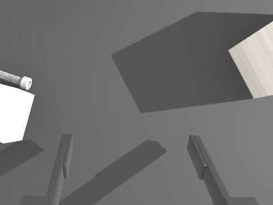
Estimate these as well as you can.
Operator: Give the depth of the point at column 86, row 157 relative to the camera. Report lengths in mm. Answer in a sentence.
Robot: From the viewpoint of this photo, the point at column 86, row 157 is 192 mm away.
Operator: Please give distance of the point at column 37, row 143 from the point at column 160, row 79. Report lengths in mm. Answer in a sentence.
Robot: The distance separating the point at column 37, row 143 and the point at column 160, row 79 is roughly 104 mm.
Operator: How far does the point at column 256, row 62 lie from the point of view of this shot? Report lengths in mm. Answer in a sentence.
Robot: The distance between the lens and the point at column 256, row 62 is 182 mm.
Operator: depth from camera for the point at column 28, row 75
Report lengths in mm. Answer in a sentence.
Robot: The range from the camera to the point at column 28, row 75 is 193 mm.
